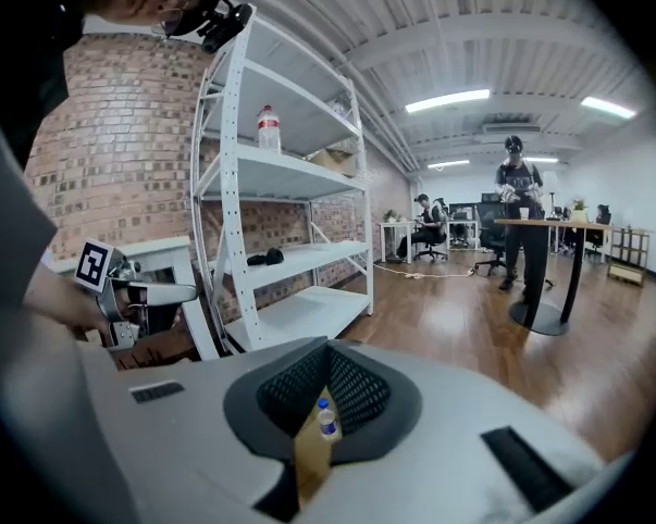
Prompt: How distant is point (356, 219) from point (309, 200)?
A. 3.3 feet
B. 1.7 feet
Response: A. 3.3 feet

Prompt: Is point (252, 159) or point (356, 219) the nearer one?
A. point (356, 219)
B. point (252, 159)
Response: B. point (252, 159)

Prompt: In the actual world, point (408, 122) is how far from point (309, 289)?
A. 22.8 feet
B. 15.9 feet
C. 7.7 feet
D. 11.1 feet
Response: D. 11.1 feet

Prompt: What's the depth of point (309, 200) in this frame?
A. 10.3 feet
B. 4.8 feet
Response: B. 4.8 feet

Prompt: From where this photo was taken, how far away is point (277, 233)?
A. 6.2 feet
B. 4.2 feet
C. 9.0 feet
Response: B. 4.2 feet

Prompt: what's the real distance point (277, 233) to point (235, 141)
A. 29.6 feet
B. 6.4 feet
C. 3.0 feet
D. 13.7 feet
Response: C. 3.0 feet

